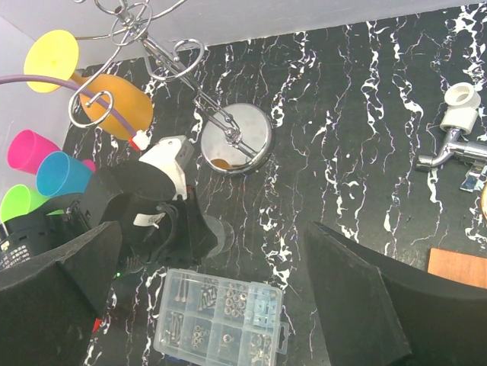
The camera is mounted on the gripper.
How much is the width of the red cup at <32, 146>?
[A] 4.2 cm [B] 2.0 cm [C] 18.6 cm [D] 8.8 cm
[D] 8.8 cm
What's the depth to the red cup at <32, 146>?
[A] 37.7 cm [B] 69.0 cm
[B] 69.0 cm
